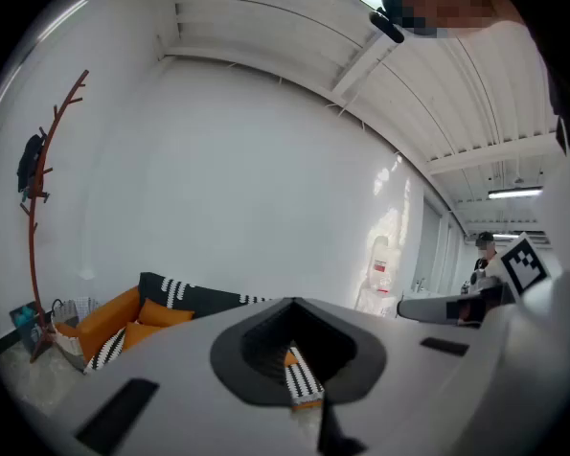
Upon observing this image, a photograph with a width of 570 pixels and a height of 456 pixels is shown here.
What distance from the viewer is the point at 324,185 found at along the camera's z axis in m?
1.224

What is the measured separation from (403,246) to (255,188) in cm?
197.2

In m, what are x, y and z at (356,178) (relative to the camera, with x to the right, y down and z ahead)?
(0.731, -0.508, 1.338)

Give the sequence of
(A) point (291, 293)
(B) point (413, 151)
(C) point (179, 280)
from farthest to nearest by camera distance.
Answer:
(B) point (413, 151) → (A) point (291, 293) → (C) point (179, 280)

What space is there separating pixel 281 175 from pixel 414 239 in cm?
209.9

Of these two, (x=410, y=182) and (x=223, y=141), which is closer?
(x=223, y=141)

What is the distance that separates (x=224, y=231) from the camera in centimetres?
99.1

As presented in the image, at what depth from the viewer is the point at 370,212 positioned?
1391 mm

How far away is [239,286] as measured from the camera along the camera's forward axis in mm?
1016

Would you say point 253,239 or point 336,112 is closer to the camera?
point 253,239

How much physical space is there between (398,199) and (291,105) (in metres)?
1.664

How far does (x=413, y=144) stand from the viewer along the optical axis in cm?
135.0

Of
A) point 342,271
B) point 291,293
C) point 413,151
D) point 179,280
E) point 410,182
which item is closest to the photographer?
point 179,280

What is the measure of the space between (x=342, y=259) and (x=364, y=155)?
1.161 m

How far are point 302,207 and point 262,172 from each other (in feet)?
1.360

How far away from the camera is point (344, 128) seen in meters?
1.309

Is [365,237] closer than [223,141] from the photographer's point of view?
No

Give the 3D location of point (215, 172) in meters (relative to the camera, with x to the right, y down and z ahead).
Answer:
(-0.512, -0.403, 0.965)

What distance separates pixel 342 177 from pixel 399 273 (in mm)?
1507

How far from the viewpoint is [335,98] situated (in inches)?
44.85

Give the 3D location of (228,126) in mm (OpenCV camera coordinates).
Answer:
(-456, -809, 981)

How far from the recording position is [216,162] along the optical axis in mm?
967

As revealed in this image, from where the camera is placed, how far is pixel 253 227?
1.051m
